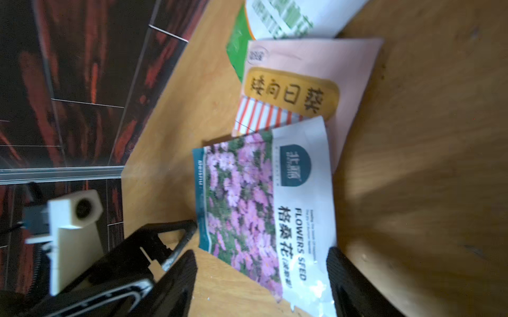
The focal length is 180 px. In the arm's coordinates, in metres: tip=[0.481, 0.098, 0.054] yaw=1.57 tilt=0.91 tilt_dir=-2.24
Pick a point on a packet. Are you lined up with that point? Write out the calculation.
Packet: pixel (265, 208)
Spot straight below the gripper: (289, 242)
Offset right in the image ≈ -0.021 m
Offset up in the image ≈ 0.017 m
Image right, in the arm's axes = (cos(yaw), sin(yaw)) = (cos(1.57), sin(1.57)) = (0.001, 1.000)
Image up, in the arm's axes = (-sin(yaw), cos(yaw)) = (-1.000, 0.001)
Move = offset right · image right + offset up · image up = -0.021 · (0.001, 1.000) + 0.017 · (-1.000, 0.001) = (-0.017, -0.021) m
Goal = tip + move = (0.481, 0.098) + (-0.017, -0.021) = (0.464, 0.077) m
Distance to move = √((-0.017)² + (-0.021)²) = 0.027 m
Lined up (within 0.02 m)? 0.027 ≥ 0.02, so no
